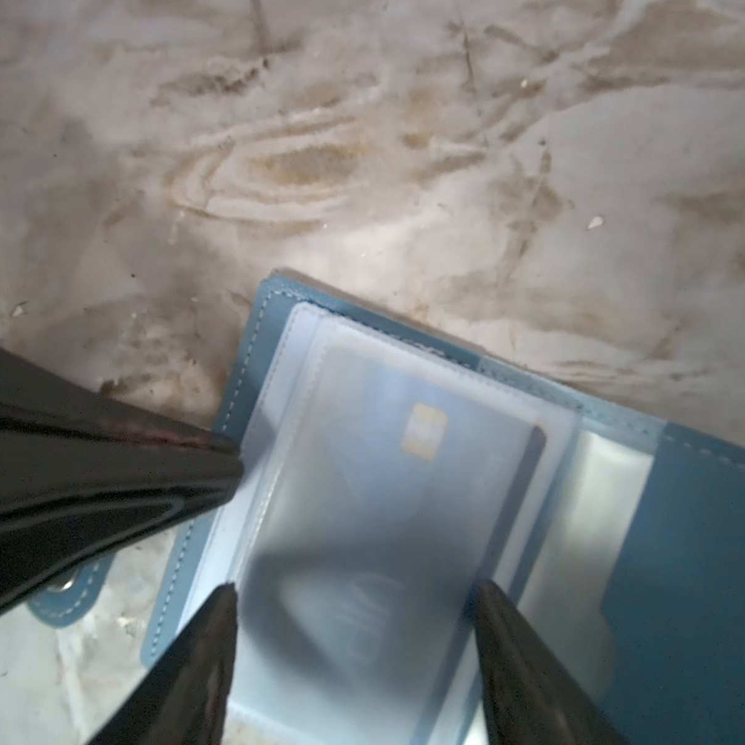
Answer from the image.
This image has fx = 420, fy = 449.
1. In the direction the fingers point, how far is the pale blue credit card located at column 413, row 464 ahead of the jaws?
16 millimetres
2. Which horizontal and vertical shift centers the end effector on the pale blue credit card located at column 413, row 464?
13 millimetres right and 25 millimetres up
